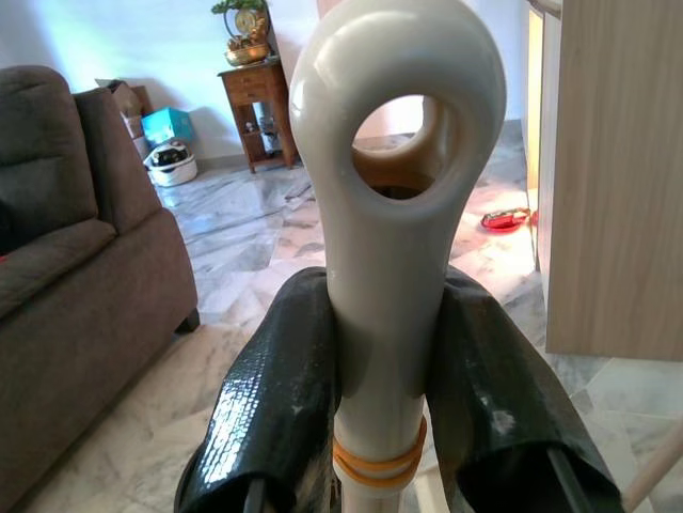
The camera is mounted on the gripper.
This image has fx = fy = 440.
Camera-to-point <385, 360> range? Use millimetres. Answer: Approximately 79 millimetres.
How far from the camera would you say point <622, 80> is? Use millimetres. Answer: Approximately 764 millimetres.
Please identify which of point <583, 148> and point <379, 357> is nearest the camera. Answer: Point <379, 357>.
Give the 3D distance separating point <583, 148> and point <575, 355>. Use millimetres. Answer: Approximately 535 millimetres.
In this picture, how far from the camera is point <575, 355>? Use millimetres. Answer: Approximately 1085 millimetres.
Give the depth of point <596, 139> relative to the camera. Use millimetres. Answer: Approximately 822 millimetres.
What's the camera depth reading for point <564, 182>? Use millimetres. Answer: Approximately 880 millimetres.
